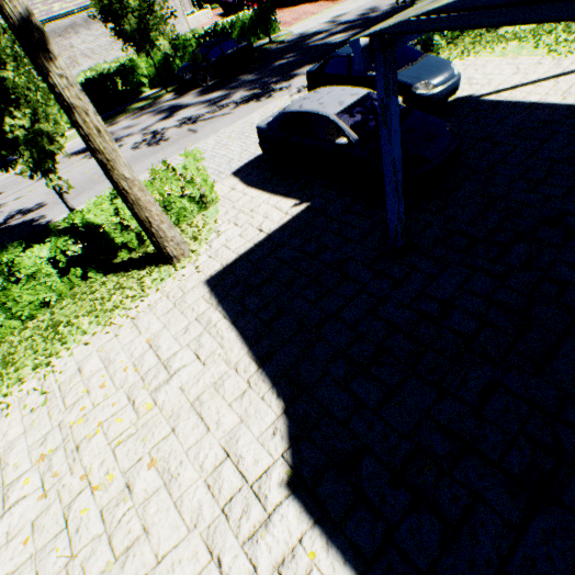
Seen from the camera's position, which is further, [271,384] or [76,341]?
[76,341]

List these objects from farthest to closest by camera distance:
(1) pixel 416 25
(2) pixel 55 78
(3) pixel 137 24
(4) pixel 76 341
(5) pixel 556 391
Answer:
1. (3) pixel 137 24
2. (4) pixel 76 341
3. (2) pixel 55 78
4. (5) pixel 556 391
5. (1) pixel 416 25

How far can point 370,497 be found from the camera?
3.73 m

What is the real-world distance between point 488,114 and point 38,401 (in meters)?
11.4

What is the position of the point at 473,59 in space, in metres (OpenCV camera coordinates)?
(6.32, -7.75, 11.49)

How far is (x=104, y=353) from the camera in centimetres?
623

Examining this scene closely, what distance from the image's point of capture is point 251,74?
18.2 m

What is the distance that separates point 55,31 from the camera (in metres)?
20.2

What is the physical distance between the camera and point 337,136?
717 cm

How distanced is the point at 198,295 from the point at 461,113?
27.0 ft

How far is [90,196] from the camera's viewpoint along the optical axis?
11.6 meters

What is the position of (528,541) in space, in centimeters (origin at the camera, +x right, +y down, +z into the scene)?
(211, 221, 319)

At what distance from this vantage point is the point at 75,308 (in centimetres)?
732

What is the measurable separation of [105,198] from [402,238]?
21.9 feet

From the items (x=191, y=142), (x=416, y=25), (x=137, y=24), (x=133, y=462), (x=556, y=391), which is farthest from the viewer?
(x=137, y=24)

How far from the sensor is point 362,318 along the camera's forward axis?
5.30m

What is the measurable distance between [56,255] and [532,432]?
9.11 meters

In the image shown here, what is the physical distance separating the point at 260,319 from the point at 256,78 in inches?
632

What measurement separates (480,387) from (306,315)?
99.9 inches

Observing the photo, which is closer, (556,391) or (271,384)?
(556,391)

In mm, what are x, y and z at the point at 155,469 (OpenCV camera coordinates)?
(-1658, 2262, 4545)

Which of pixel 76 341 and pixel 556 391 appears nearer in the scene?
pixel 556 391

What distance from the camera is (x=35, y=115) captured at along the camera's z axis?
26.3 ft
